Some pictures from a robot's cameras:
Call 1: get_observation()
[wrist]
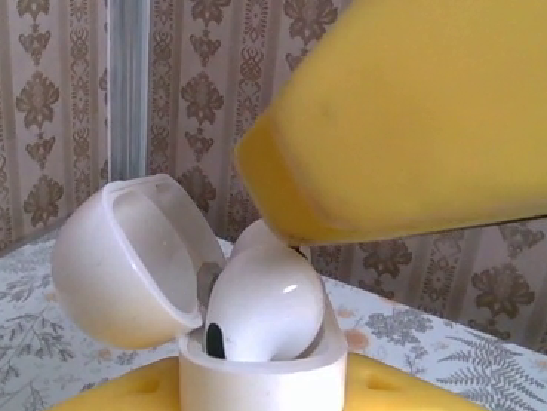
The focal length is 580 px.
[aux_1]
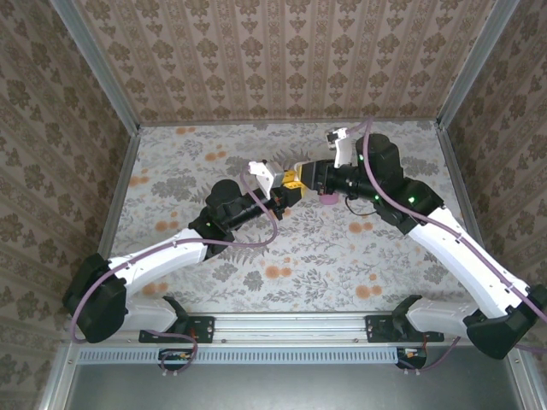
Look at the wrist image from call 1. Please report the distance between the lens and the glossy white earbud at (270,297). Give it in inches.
3 inches
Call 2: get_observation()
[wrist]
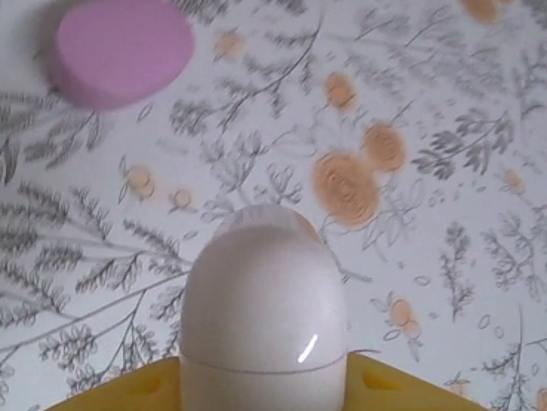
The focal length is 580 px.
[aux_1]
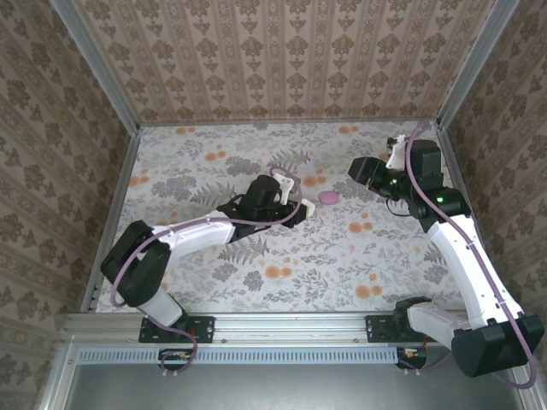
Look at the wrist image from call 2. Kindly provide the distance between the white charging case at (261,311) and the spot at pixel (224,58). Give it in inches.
9 inches
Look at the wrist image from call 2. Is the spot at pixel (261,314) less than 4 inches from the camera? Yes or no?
yes
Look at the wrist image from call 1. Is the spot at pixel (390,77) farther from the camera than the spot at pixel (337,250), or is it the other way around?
the spot at pixel (337,250)
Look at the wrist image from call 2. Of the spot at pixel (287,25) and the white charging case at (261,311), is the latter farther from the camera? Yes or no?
no
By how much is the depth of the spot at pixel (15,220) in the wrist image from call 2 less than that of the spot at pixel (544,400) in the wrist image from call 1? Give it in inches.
14 inches
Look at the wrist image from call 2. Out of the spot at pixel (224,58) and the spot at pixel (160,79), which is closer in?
the spot at pixel (160,79)
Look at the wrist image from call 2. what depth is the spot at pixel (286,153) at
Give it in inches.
11 inches
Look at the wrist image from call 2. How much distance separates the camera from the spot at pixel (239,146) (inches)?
10 inches
